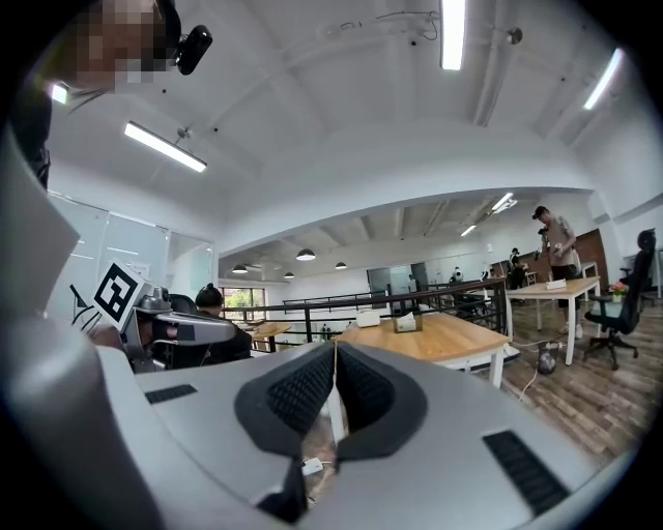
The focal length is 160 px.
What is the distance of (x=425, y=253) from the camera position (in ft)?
22.948

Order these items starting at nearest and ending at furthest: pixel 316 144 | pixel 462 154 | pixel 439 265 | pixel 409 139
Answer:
1. pixel 462 154
2. pixel 409 139
3. pixel 316 144
4. pixel 439 265

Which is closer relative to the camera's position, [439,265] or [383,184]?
[383,184]

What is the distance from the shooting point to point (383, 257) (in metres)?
7.774

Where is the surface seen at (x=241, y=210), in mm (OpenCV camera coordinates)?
(-2137, -1270, 3266)

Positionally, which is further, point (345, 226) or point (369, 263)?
point (369, 263)

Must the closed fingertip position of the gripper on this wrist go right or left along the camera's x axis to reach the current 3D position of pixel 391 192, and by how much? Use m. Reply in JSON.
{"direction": "right", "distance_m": 0.860}

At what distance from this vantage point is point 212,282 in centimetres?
298.1

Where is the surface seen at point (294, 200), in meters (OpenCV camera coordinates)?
(-0.707, -1.187, 2.719)

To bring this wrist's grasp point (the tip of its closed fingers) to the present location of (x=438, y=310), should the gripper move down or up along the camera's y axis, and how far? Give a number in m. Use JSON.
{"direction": "down", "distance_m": 0.526}

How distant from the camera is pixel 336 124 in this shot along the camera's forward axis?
2.425 m

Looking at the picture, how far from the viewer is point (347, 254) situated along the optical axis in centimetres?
829.6

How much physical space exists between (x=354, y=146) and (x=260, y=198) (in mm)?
2195

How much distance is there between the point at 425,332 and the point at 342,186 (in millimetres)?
2331

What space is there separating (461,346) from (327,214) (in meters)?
2.280

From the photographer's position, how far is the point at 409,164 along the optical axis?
6.832ft

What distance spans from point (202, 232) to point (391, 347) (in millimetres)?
4076

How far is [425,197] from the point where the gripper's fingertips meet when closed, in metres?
2.469

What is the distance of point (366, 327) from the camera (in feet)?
4.855

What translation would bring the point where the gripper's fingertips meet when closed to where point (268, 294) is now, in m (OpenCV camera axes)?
(-3.542, 1.590, 8.110)

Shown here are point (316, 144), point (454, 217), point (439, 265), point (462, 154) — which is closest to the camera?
point (462, 154)

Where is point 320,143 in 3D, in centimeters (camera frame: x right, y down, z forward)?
(-25.6, -247.6, 272.1)

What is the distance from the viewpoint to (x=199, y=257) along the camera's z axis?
10.023ft

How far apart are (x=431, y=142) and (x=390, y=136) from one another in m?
0.732

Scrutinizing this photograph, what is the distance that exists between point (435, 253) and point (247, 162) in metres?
8.057

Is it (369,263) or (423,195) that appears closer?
(423,195)

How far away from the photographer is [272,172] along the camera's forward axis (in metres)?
3.075
